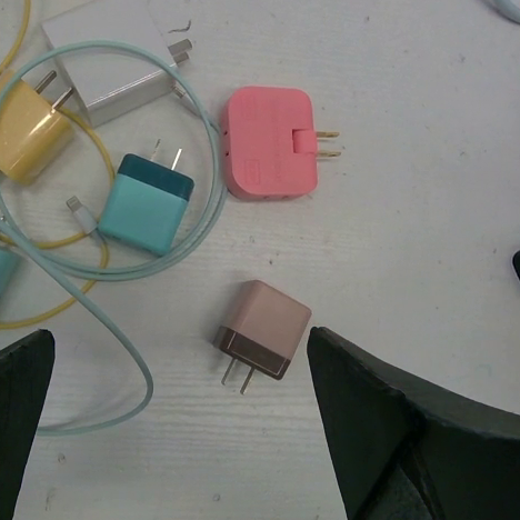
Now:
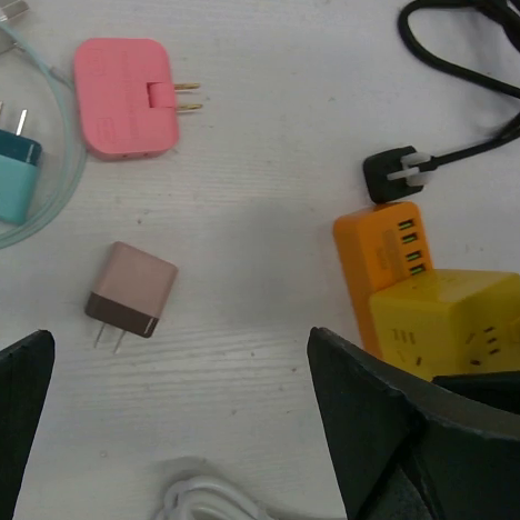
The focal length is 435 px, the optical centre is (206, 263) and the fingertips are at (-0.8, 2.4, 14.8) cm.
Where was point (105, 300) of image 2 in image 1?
[240, 337]
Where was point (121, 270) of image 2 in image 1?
[260, 308]
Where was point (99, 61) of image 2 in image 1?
[251, 107]
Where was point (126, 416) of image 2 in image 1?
[242, 459]
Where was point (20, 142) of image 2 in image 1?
[176, 178]
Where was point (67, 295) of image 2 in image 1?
[196, 328]
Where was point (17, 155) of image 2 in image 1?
[172, 189]
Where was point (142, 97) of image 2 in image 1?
[287, 142]
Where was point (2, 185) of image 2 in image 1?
[155, 216]
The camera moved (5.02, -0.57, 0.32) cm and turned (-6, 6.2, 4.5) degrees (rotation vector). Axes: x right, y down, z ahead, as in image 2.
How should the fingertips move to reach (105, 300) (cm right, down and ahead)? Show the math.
Same point in image 1: (240, 337)
Lens distortion: small
With the camera's turn undone = (240, 337) rotated by (6, -6.2, -4.5) degrees = (197, 290)
Shift in x = 197 − 105 = 92 px
Pixels from centre = 197 − 206 = -9 px
Depth = (focal length × move right − pixels from centre × move ahead) ÷ shift = (435 × 5.02 − (-9) × 0.32) ÷ 92 = (2183.7 − (-2.88)) ÷ 92 = 2186.58 ÷ 92 = 23.8 cm
Right of the camera = (x − centre x) × depth ÷ focal length = (105 − 206) × 23.8 ÷ 435 = -5.5 cm
Down from the camera = (y − centre y) × depth ÷ focal length = (300 − 263) × 23.8 ÷ 435 = 2.0 cm
From the fingertips = (right, down, depth) − fingertips = (-5.5, 2.0, 23.8) − (-0.8, 2.4, 14.8) = (-4.7, -0.4, 9.0) cm
Between the fingers? no
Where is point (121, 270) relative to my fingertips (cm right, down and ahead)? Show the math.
Same point in image 1: (260, 308)
Lens distortion: small
With the camera's turn undone = (260, 308) rotated by (6, -6.2, -4.5) degrees = (214, 260)
Shift in x = 214 − 121 = 93 px
Pixels from centre = 214 − 206 = 8 px
Depth = (focal length × move right − pixels from centre × move ahead) ÷ shift = (435 × 5.02 − 8 × 0.32) ÷ 93 = (2183.7 − 2.56) ÷ 93 = 2181.14 ÷ 93 = 23.5 cm
Right of the camera = (x − centre x) × depth ÷ focal length = (121 − 206) × 23.5 ÷ 435 = -4.6 cm
Down from the camera = (y − centre y) × depth ÷ focal length = (270 − 263) × 23.5 ÷ 435 = 0.4 cm
From the fingertips = (right, down, depth) − fingertips = (-4.6, 0.4, 23.5) − (-0.8, 2.4, 14.8) = (-3.8, -2.0, 8.7) cm
Between the fingers? no
